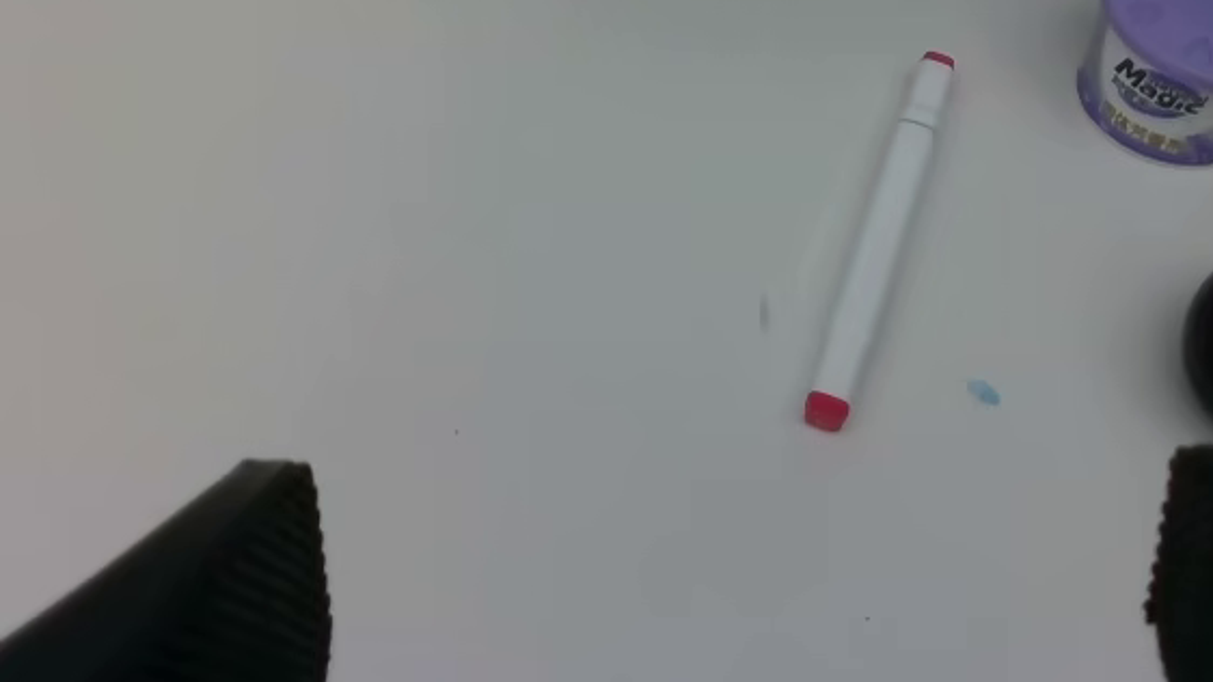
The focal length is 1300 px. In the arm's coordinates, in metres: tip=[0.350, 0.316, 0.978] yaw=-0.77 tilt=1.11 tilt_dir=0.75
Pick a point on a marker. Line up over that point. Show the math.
Marker: pixel (877, 240)
Where the gripper would land: below the image
Offset right in the image ≈ 0.106 m
Offset up in the image ≈ 0.274 m
Image right, in the arm's axes = (cos(yaw), sin(yaw)) = (cos(-0.77), sin(-0.77)) = (0.718, -0.696)
Image up, in the arm's axes = (-sin(yaw), cos(yaw)) = (0.696, 0.718)
Move = offset right × image right + offset up × image up = 0.106 × (0.718, -0.696) + 0.274 × (0.696, 0.718) = (0.267, 0.123) m
New position = tip + move = (0.350, 0.316) + (0.267, 0.123) = (0.617, 0.439) m
Distance to move = √(0.267² + 0.123²) = 0.294 m
Already lined up (within 0.02 m)? 0.294 ≥ 0.02, so no
